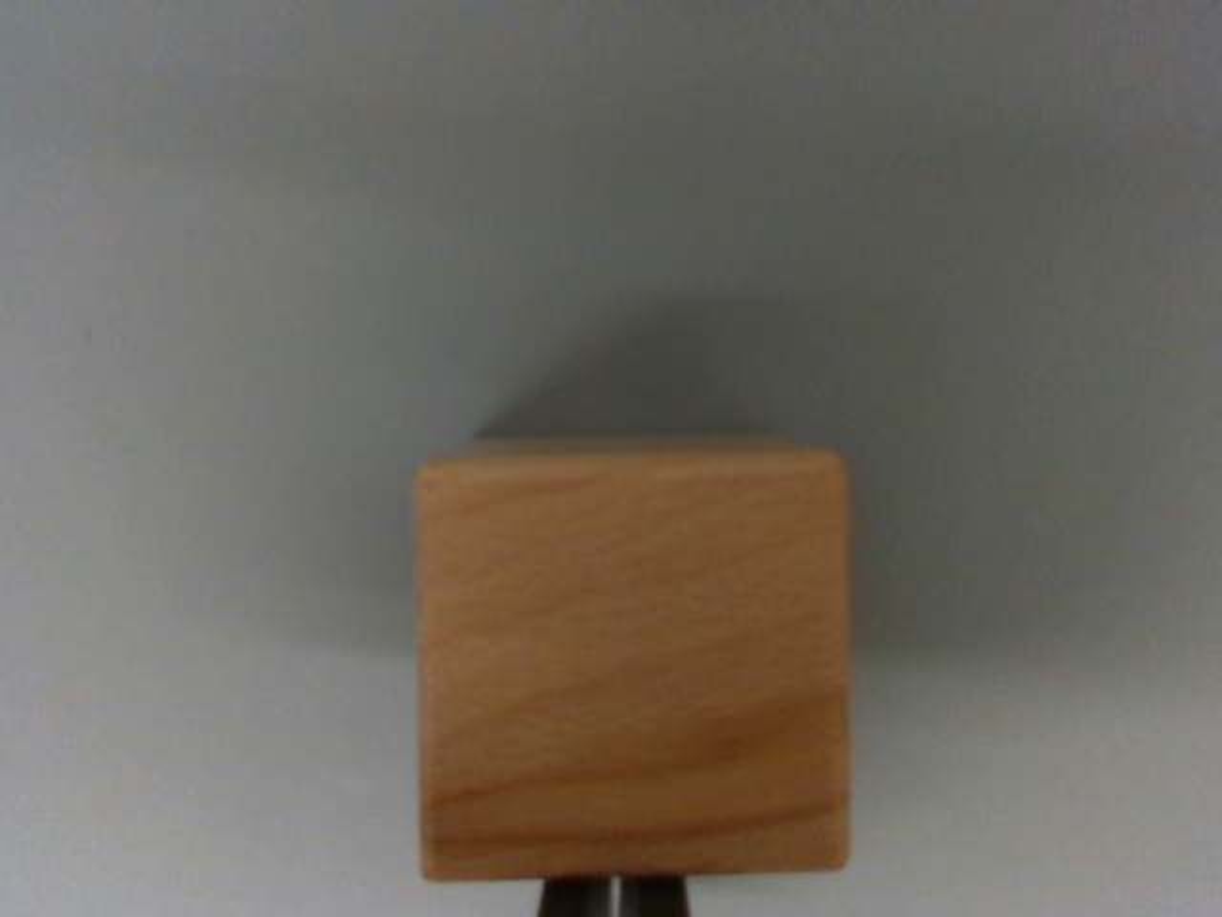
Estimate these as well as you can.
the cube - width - 0.043 m
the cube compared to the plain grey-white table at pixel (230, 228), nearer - The cube
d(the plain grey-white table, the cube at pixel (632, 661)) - 0.083 m
